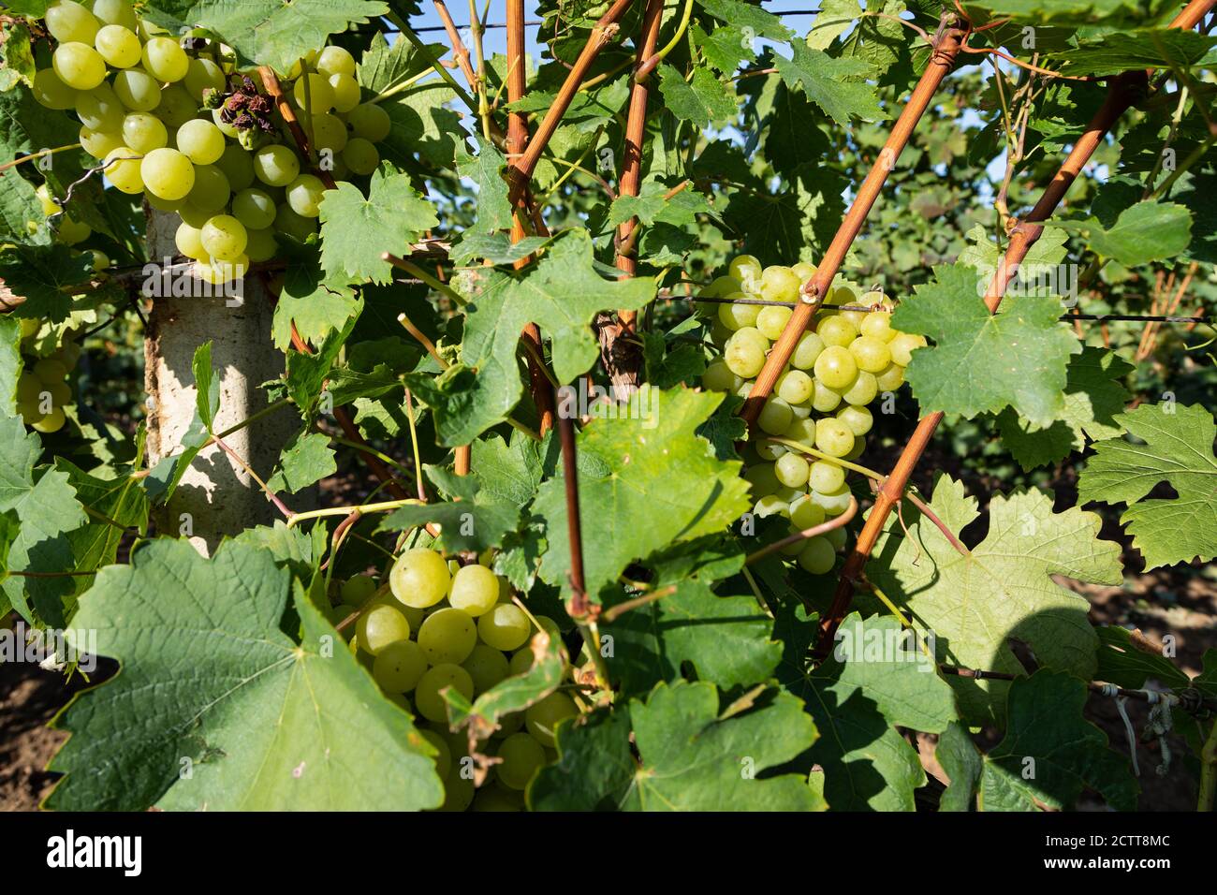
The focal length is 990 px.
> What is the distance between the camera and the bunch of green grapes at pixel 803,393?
48.2 centimeters
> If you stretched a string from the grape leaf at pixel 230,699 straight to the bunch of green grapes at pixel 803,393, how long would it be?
28.8 centimeters
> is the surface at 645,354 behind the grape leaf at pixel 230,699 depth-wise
Yes
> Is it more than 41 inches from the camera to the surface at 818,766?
No
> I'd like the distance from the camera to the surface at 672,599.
37.4 centimeters
